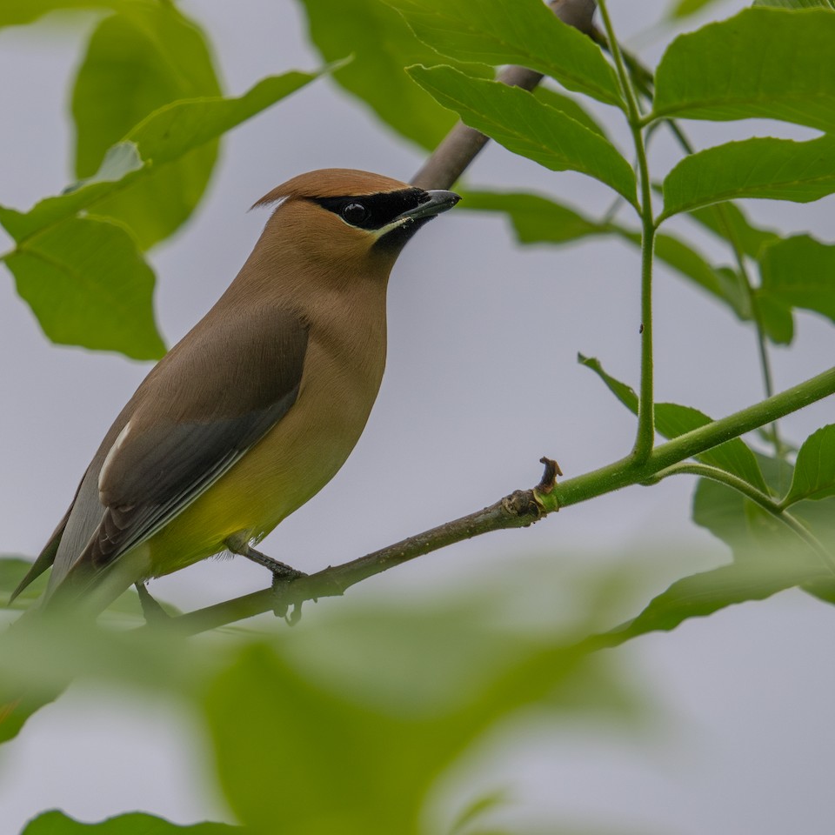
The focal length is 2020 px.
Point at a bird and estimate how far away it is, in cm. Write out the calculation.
Pixel: (247, 397)
Edges: (88, 606), (407, 183)
Span in the image = √((407 - 88)² + (606 - 183)²) = 530 px
True span ≈ 13.6 cm
Distance from the camera = focal length · true span / span in the image = 2020 · 13.6 / 530 = 51.8 cm
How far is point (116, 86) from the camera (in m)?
0.441
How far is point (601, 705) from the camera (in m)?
0.232
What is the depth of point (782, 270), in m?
0.436
